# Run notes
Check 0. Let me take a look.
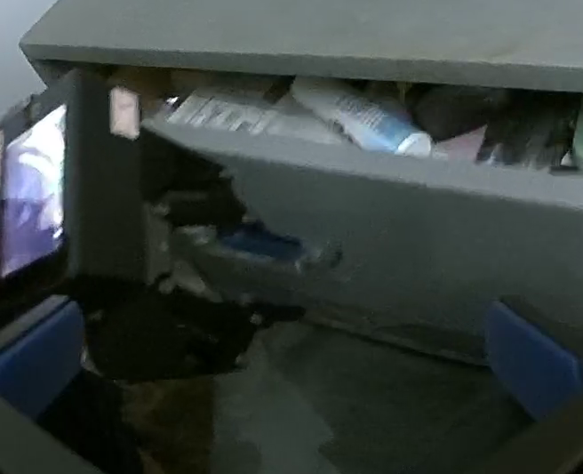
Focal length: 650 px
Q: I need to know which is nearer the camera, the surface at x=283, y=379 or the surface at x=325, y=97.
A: The surface at x=325, y=97.
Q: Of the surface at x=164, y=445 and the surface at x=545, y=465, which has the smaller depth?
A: The surface at x=545, y=465.
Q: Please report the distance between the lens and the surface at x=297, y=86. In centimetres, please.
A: 35.2 cm.
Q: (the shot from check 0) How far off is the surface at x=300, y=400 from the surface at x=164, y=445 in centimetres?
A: 16.7 cm.
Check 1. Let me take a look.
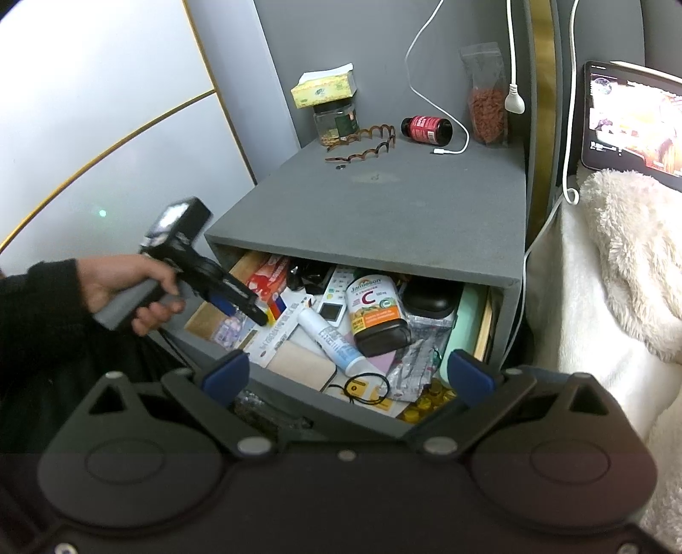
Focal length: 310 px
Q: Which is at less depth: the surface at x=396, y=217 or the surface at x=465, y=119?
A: The surface at x=396, y=217.
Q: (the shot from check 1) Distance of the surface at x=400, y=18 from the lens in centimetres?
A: 45.3 cm.
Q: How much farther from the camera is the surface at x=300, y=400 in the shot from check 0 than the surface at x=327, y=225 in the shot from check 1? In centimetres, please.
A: 34.2 cm.
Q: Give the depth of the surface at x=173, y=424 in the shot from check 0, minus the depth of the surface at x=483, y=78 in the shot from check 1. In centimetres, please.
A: 31.5 cm.
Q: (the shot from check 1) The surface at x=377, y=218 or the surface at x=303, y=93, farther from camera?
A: The surface at x=303, y=93.
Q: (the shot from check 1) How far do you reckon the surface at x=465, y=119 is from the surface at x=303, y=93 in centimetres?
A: 32.8 cm.
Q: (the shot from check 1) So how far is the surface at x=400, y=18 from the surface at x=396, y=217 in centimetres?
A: 43.1 cm.
